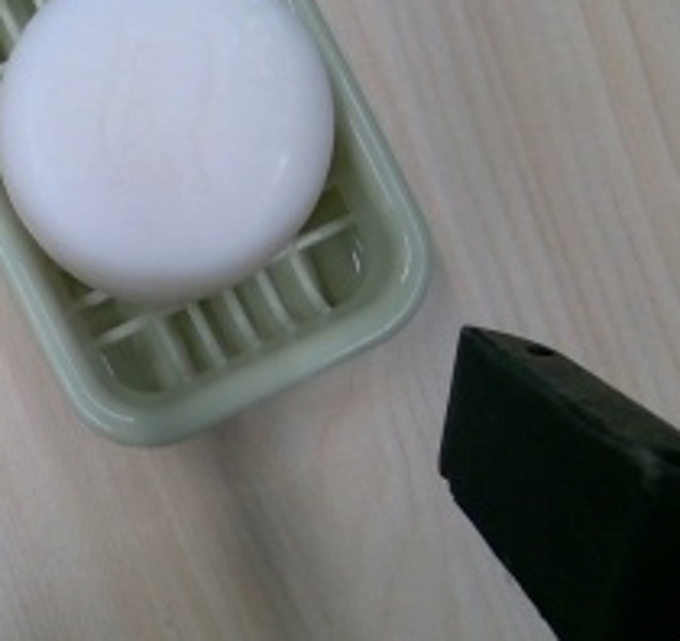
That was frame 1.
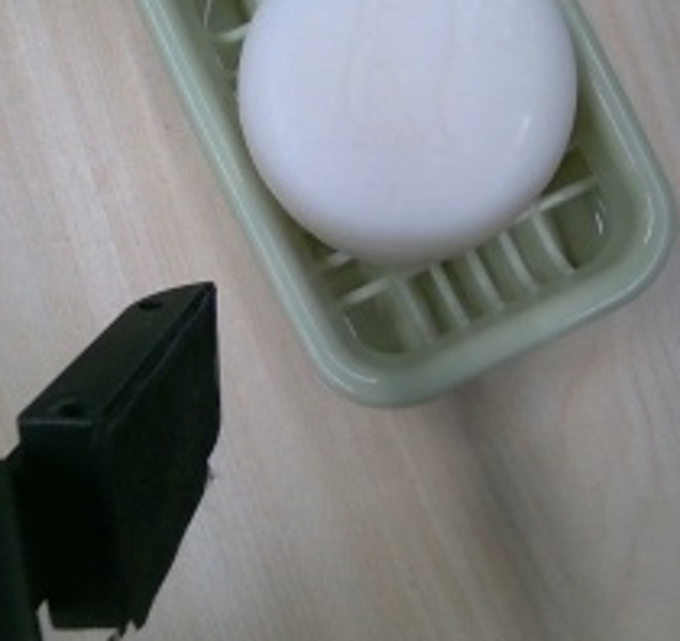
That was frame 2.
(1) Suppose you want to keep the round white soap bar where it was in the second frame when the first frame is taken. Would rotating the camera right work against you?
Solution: Yes
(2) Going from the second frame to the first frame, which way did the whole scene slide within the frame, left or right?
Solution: Left
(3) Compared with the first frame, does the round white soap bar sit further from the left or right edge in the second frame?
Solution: Left
